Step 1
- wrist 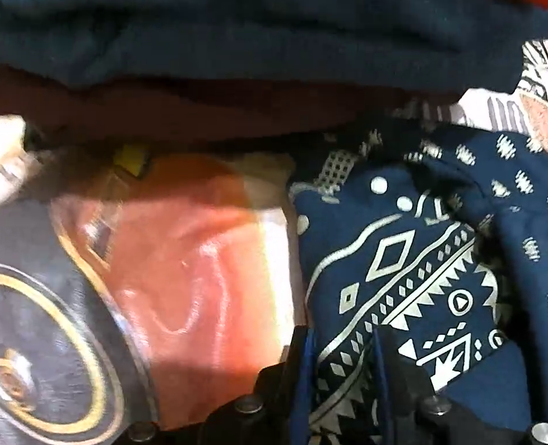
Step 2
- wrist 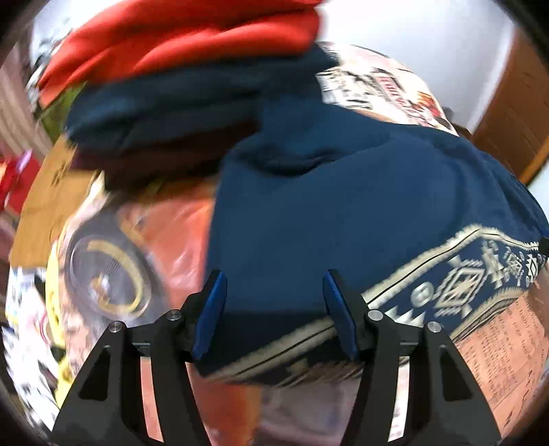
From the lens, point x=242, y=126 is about 161 millimetres away.
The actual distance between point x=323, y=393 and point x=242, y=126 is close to 209 millimetres.
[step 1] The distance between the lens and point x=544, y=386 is 97 millimetres.
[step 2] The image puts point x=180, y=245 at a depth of 186 millimetres.
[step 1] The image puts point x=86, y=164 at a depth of 180 millimetres.
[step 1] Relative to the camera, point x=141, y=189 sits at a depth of 182 millimetres.
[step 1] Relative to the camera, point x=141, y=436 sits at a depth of 67 millimetres.
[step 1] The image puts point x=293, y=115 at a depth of 157 millimetres.
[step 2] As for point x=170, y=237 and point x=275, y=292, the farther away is point x=170, y=237.
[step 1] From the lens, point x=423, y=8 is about 94 millimetres away.
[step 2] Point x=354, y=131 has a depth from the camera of 163 millimetres.
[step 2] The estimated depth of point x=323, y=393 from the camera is 102 millimetres.
